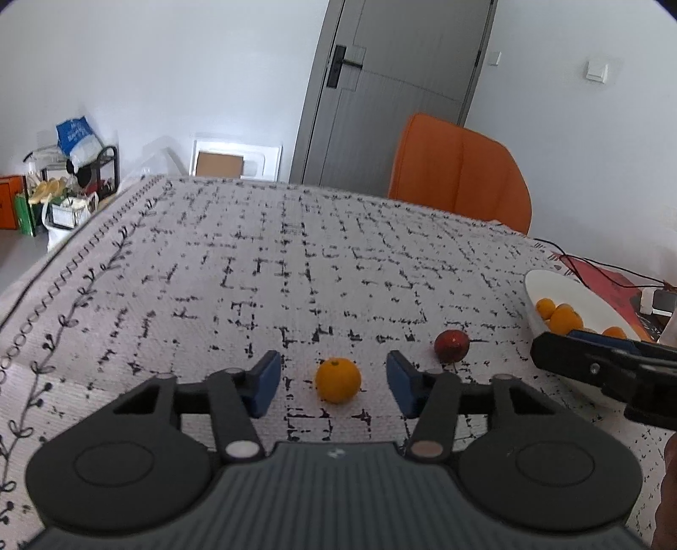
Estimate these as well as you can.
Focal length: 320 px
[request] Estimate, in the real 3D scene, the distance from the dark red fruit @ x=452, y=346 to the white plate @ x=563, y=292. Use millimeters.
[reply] 224
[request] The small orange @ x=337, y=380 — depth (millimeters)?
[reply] 162
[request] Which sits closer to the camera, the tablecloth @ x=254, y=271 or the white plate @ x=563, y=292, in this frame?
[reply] tablecloth
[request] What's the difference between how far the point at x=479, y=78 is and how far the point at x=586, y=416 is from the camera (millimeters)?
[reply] 1170
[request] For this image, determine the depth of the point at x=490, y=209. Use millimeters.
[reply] 786
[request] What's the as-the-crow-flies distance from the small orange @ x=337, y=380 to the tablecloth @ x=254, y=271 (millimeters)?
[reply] 121
